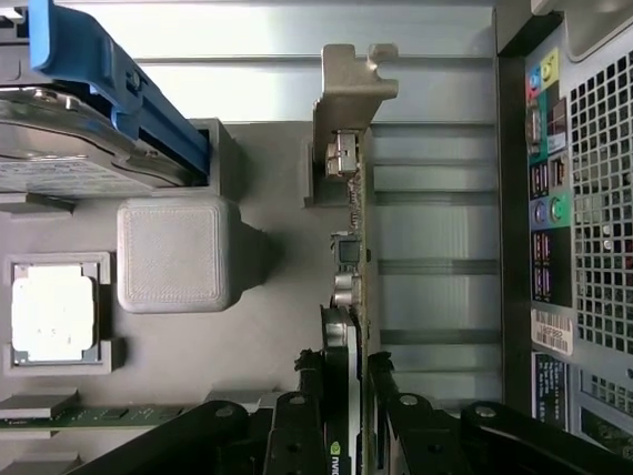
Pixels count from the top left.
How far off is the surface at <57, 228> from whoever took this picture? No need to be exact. 251 mm
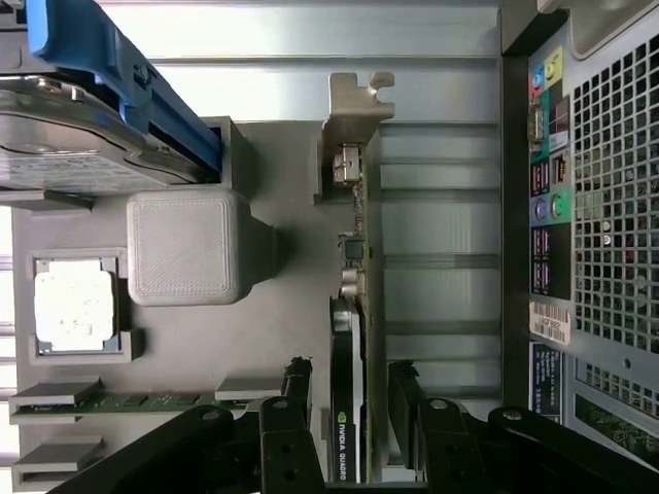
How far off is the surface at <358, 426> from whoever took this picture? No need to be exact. 164 mm
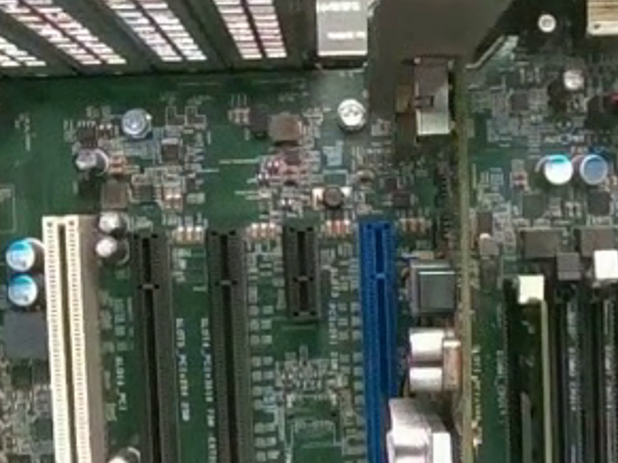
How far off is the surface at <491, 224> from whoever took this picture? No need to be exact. 232 mm
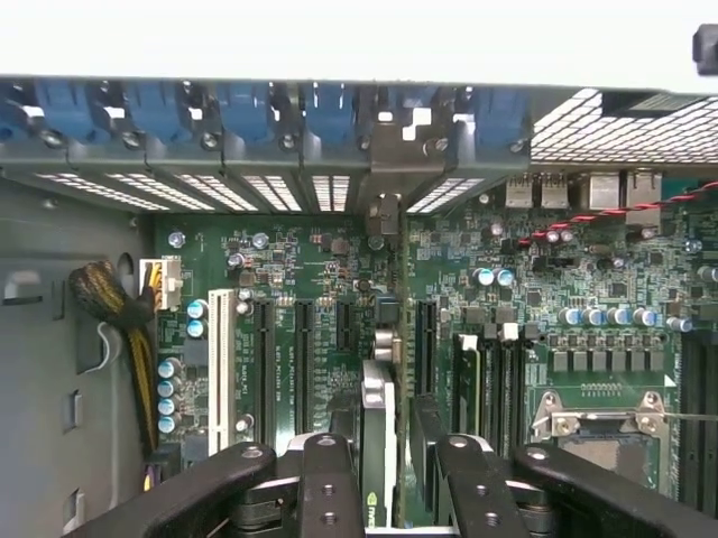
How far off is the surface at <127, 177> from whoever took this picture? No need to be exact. 134 mm
